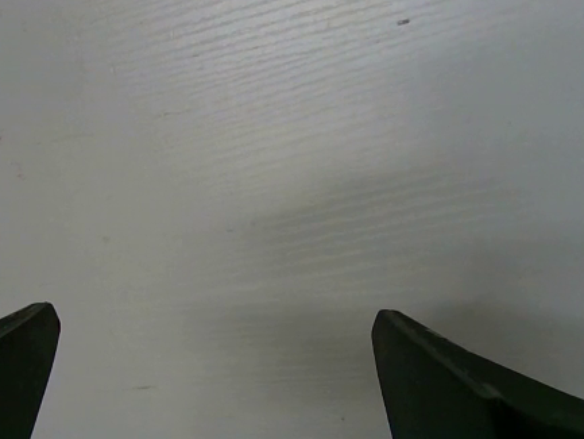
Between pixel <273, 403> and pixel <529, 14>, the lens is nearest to pixel <529, 14>.
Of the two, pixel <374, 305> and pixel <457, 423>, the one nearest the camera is pixel <457, 423>.
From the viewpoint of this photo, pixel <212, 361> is 25.6 cm away.
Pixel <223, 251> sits 24.5 cm from the camera.
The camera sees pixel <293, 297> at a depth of 24.1 cm.
